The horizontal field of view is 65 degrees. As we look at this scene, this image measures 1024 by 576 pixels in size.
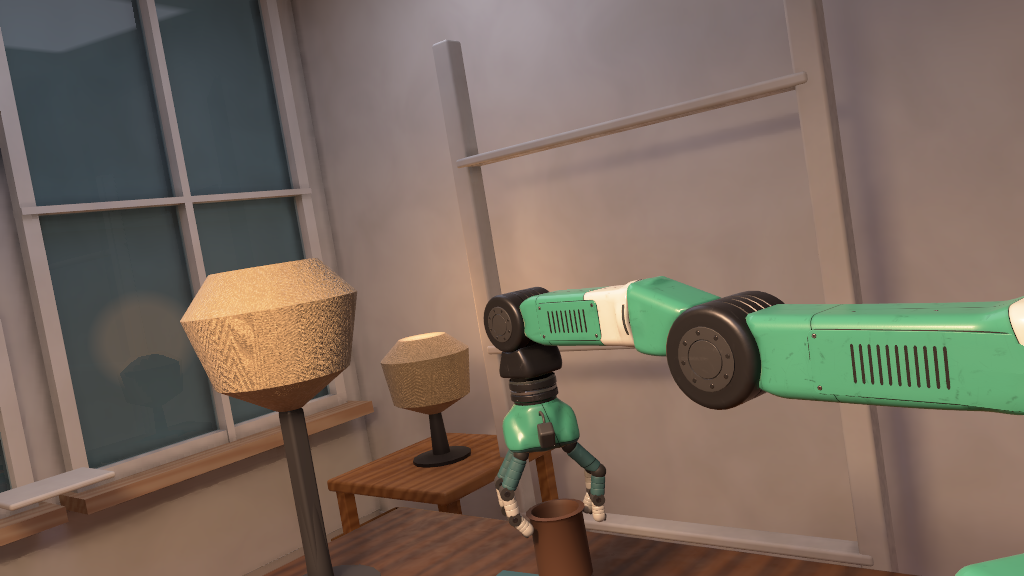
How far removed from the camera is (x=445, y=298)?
3.283 m

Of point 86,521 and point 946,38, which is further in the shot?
point 86,521

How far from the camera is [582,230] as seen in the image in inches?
110.80

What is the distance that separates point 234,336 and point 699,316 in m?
0.659

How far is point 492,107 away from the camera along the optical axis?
9.778 ft

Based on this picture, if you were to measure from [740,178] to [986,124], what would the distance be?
0.656m

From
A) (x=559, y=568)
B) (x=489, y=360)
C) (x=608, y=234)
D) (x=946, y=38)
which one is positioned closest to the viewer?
(x=559, y=568)

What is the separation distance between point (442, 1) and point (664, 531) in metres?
2.073

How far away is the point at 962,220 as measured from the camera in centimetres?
207.6

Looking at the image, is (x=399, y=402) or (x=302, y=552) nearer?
(x=399, y=402)

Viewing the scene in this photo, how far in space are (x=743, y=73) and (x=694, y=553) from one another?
1.631 metres

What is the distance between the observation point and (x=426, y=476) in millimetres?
2521

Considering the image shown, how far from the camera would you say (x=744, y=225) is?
244.3cm

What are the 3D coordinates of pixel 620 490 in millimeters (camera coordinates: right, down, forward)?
(392, 731, 2883)

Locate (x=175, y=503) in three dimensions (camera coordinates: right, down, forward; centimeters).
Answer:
(-126.6, 81.1, 300.6)

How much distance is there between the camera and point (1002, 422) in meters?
2.089

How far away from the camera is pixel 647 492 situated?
9.225 ft

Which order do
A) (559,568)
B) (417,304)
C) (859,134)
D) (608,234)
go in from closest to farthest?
(559,568), (859,134), (608,234), (417,304)

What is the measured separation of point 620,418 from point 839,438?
75.1cm

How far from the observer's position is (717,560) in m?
1.144

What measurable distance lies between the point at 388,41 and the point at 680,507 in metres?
2.131

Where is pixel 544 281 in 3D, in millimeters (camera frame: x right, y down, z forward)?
(120, -24, 2953)

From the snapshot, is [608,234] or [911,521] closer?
[911,521]
